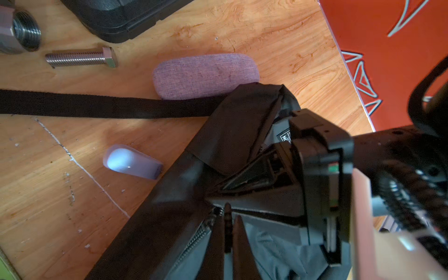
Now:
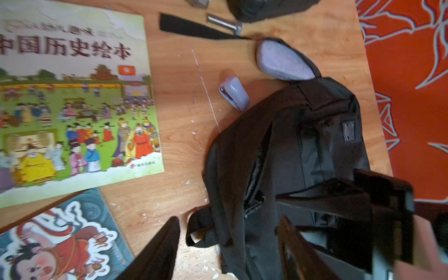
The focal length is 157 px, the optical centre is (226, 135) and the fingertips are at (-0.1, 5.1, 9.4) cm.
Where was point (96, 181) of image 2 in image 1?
out of view
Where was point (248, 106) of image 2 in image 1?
[160, 170]
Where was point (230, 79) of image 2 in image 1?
[110, 155]
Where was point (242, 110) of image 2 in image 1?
[153, 179]
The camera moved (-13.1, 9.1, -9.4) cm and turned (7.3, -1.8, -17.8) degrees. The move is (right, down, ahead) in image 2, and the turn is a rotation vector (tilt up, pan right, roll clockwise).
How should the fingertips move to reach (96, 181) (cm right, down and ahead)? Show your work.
Same point in image 1: out of view, so can't triangulate
Depth by eye: about 20.4 cm
Right of the camera: about -17.0 cm
Down from the camera: about 5.7 cm
Offset = (right, down, depth) - fingertips = (-17.0, 5.7, 20.4) - (-0.1, 5.1, 9.4) = (-16.9, 0.6, 11.0) cm
If I closed now, would that point be between the fingertips? no
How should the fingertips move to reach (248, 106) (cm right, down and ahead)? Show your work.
Same point in image 1: (160, 170)
Lens distortion: small
Without the rotation = (160, 170) rotated by (-7.3, 1.8, 17.8) degrees = (153, 169)
Shift in x = 153 - 248 = -95 px
Pixels from centre = 153 - 226 = -73 px
Depth = (focal length * move right - pixels from centre * move ahead) / shift = (157 * (-13.1) - (-73) * (-9.4)) / (-95) = (-2056.7 - 686.2) / (-95) = -2742.9 / (-95) = 28.9 cm
Right of the camera: about 4.0 cm
Down from the camera: about -5.0 cm
Offset = (right, down, depth) - fingertips = (4.0, -5.0, 28.9) - (-0.1, 5.1, 9.4) = (4.1, -10.1, 19.5) cm
If I closed now, would that point be between the fingertips? no
